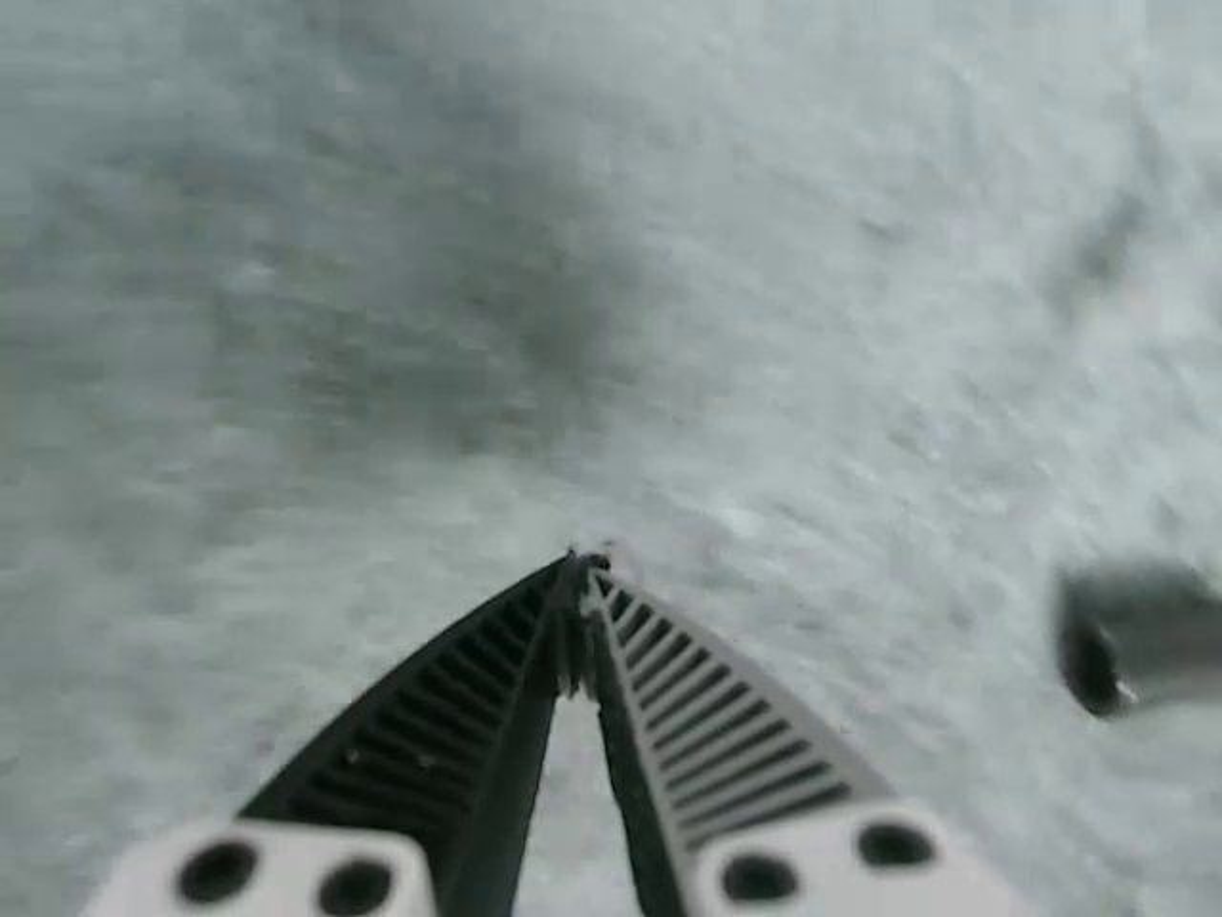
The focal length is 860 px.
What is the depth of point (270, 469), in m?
0.144
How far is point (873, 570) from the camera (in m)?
0.159
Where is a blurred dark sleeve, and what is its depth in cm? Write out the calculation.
Position in the image: (1138, 639)
Opposite edges: (1137, 564), (1137, 709)
Size in the image = 709 - 564 = 145 px
Actual size ≈ 2.7 cm
Distance = focal length · actual size / size in the image = 860 · 2.7 / 145 = 16.0 cm
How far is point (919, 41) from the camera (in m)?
0.166
